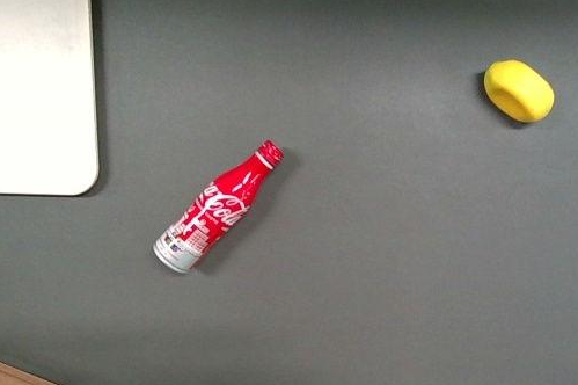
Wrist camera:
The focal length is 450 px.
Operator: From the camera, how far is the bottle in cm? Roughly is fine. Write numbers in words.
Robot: fifty centimetres
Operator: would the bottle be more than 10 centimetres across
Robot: no
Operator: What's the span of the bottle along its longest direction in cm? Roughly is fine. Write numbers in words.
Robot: nineteen centimetres
